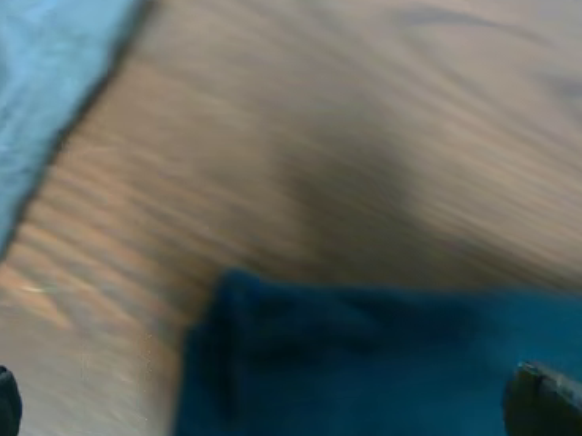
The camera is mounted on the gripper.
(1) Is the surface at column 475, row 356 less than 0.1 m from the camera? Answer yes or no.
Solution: no
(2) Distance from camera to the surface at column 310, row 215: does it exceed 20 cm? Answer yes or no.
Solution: yes
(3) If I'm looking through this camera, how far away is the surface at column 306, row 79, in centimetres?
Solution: Roughly 29.7 cm.
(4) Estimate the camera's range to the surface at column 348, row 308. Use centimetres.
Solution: It's about 25.1 cm away.
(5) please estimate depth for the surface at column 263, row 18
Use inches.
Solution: I'd say 12.1 in.
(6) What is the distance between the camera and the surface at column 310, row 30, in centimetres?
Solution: 31.2 cm or so.
